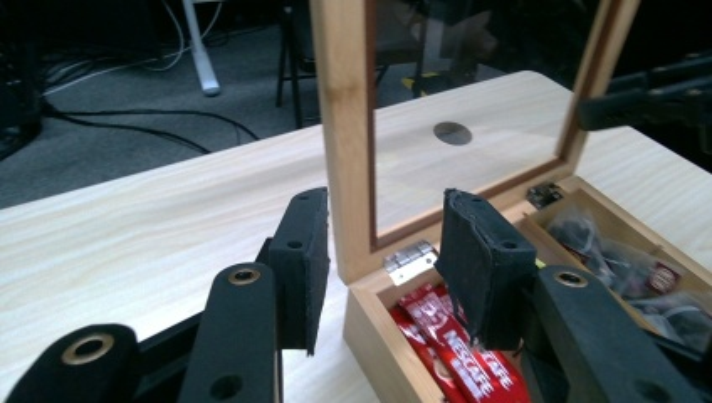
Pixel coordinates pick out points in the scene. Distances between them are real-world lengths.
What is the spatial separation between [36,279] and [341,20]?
0.318m

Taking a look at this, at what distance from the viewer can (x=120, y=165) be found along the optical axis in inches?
49.12

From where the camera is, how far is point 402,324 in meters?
0.242

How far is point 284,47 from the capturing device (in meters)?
1.163

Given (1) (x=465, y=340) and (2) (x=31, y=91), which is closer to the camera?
(1) (x=465, y=340)

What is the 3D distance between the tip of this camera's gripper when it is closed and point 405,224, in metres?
0.124

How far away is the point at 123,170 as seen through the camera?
123.4cm

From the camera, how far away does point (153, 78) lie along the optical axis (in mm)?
1636

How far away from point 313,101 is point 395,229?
146.9cm

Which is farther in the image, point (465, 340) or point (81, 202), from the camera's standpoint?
point (81, 202)

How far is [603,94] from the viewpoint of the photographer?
0.273 metres

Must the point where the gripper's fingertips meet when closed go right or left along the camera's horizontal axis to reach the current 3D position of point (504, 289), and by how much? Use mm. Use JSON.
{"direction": "right", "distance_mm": 22}

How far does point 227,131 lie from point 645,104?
1.387 meters

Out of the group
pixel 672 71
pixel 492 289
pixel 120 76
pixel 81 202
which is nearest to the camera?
pixel 492 289

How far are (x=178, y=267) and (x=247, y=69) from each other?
1649 millimetres

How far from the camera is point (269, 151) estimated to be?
1.360ft

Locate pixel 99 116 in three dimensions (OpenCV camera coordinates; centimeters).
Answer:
(-100.5, -33.3, 141.8)

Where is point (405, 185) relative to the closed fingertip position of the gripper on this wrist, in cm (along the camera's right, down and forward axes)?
(2.1, -1.7, 11.1)

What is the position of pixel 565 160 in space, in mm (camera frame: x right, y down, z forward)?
(173, -34, 301)

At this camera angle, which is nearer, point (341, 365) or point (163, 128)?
point (341, 365)

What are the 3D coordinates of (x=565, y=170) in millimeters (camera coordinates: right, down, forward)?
(175, -26, 304)

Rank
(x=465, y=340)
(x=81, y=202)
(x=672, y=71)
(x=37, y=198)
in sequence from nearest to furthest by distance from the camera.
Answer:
1. (x=465, y=340)
2. (x=672, y=71)
3. (x=81, y=202)
4. (x=37, y=198)

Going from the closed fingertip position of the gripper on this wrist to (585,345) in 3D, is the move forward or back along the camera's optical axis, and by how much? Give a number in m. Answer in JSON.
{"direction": "back", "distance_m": 0.059}

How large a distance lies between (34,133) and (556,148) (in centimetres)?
167.8

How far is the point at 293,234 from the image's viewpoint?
0.083 meters

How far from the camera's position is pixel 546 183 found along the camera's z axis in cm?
29.6

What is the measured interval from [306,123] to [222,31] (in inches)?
38.16
